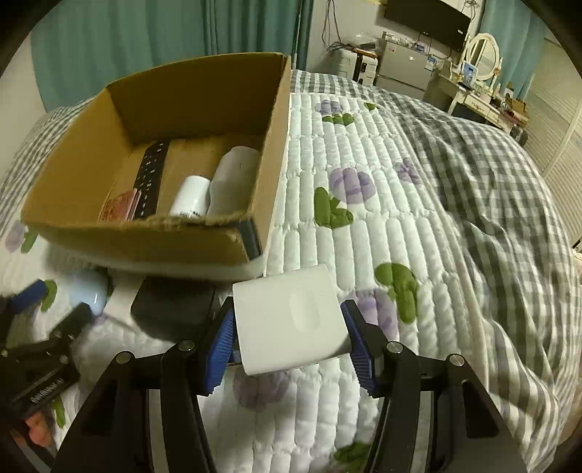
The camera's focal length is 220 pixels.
So how far away from us is the spot at pixel <476, 173> in this picture?
[A] 16.7cm [B] 46.6cm [C] 10.0cm [D] 27.9cm
Answer:
[A]
camera-to-spot at pixel <451, 113> minus camera-to-spot at pixel <168, 75>?
[A] 65.1cm [B] 100.1cm
Answer:
[B]
Is the spot at pixel <470, 179> farther from the camera than the spot at pixel <191, 370>?
[A] No [B] Yes
Answer:
[B]
How much farther off is the spot at pixel <333, 137> than the spot at pixel <451, 235>?
[A] 27.6cm [B] 48.2cm [C] 9.0cm [D] 15.8cm
Answer:
[C]
In three-dimensional space, how far apart are the spot at pixel <476, 173> and the spot at pixel <333, 137>?
[A] 8.4cm [B] 2.0cm [C] 17.2cm [D] 4.1cm
Answer:
[C]
